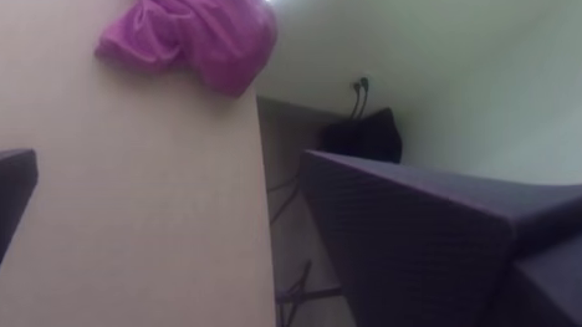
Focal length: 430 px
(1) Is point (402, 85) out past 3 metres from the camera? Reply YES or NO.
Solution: NO
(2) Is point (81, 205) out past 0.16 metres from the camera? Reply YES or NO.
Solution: YES
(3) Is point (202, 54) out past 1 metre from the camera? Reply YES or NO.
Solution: NO
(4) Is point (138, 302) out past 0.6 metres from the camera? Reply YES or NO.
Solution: NO
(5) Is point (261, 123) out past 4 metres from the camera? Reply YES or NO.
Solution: NO
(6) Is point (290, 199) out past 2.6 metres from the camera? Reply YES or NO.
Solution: NO
